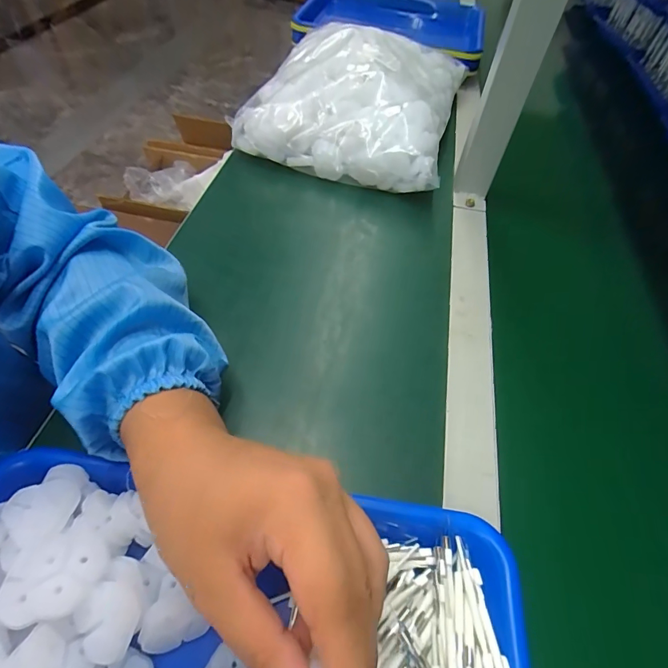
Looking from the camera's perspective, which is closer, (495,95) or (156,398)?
(156,398)

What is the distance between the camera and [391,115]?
1.525ft

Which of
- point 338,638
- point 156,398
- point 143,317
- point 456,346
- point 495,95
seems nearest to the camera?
point 338,638

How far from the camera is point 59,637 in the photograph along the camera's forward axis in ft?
0.638

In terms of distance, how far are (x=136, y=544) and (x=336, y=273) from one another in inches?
11.05

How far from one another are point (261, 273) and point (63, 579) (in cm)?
27.4

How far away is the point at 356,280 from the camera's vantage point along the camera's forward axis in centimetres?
39.7

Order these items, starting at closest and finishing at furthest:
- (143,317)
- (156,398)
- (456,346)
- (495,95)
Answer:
(156,398) < (143,317) < (456,346) < (495,95)

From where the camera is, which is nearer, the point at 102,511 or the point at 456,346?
the point at 102,511

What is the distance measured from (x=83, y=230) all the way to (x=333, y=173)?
30.0cm

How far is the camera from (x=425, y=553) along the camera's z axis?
24.4 cm

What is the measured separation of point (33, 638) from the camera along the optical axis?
190 mm

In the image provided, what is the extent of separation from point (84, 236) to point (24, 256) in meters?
0.038

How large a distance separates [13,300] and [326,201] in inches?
12.89

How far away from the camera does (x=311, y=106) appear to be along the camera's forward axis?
46.8cm

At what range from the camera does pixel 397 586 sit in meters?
0.236

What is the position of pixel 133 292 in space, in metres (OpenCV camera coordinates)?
(-0.130, -0.027, 0.253)

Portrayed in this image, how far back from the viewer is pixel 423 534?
25.3 cm

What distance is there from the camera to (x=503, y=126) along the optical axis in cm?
51.5

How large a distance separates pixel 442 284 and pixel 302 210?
0.191 m

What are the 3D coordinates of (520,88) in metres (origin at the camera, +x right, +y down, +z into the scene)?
(0.210, -0.276, 0.439)

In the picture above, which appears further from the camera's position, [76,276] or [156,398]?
[76,276]

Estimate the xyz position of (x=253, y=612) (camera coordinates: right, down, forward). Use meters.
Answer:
(-0.033, 0.114, 0.160)
